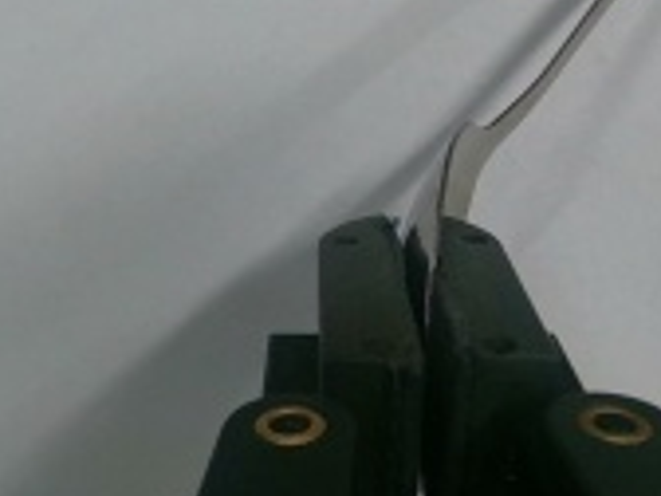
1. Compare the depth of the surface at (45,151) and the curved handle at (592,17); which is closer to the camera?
The surface at (45,151).
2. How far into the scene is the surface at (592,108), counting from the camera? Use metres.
Roughly 0.167m.
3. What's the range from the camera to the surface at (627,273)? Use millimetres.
Roughly 153mm.
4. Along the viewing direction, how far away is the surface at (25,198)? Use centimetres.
Roughly 14.5cm.
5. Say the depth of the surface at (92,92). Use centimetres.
Roughly 15.5cm.
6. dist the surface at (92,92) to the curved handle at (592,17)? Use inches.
Roughly 4.0in.
